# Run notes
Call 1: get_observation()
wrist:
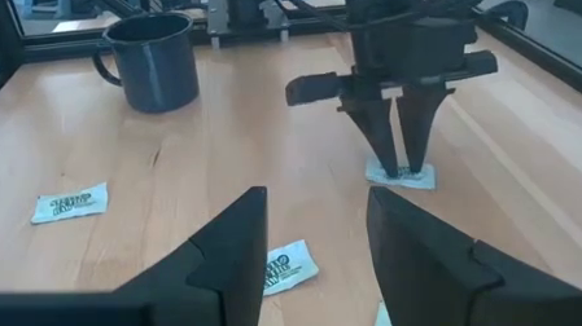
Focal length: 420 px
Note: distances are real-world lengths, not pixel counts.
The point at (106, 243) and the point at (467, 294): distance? approximately 32.2 cm
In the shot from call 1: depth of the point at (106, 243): approximately 33.1 cm
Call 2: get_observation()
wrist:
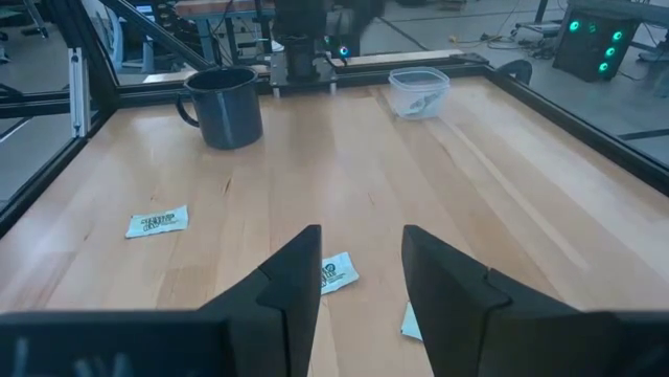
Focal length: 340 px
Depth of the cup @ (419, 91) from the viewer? approximately 52.2 cm
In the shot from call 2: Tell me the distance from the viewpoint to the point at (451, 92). approximately 63.4 cm
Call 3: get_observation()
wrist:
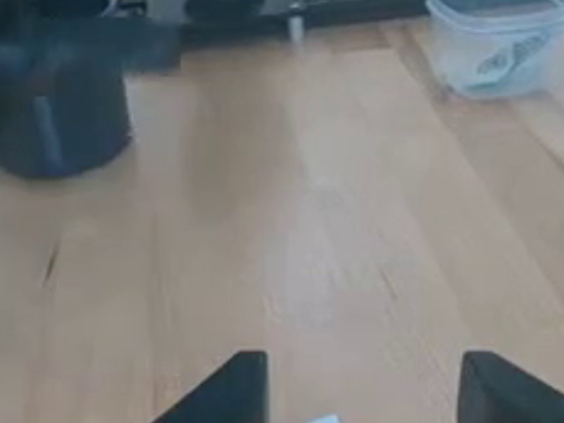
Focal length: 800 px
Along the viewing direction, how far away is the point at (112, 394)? approximately 33.7 cm
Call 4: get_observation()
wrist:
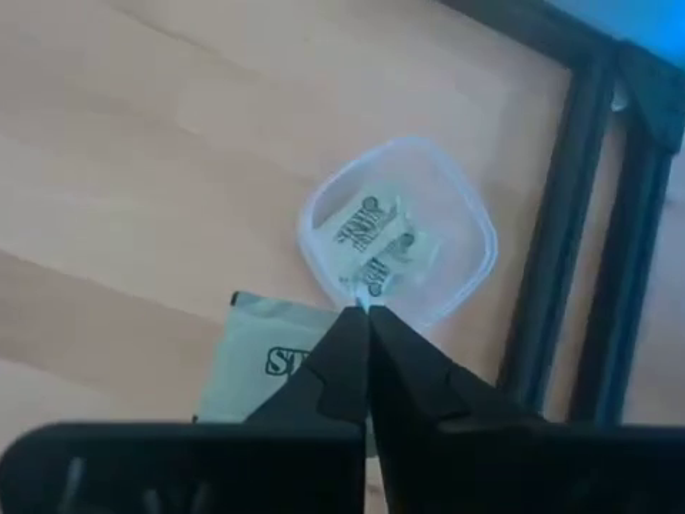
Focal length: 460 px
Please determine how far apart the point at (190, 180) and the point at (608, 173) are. approximately 28.1 cm
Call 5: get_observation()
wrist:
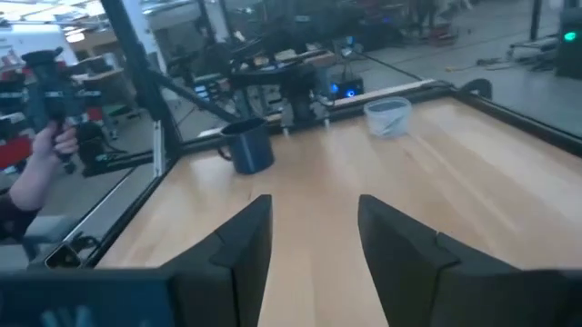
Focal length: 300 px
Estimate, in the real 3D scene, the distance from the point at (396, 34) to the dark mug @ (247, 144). approximately 543.5 cm
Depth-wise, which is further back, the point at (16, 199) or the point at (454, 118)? the point at (454, 118)
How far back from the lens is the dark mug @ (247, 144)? approximately 58.6 cm
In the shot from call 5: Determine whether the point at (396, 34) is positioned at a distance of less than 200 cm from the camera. no
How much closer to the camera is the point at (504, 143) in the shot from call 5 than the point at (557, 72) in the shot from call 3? 9.6 cm
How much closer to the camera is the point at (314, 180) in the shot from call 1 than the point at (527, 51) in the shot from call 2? 350.3 cm
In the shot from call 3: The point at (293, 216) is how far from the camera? approximately 44.3 cm
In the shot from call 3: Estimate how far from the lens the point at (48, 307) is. approximately 39.1 cm
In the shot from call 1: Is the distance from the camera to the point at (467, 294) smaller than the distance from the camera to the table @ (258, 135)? yes
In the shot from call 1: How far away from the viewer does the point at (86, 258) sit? approximately 32.0 cm
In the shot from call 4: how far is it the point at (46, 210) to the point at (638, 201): approximately 36.1 cm
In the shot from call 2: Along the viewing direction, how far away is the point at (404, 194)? approximately 38.9 cm
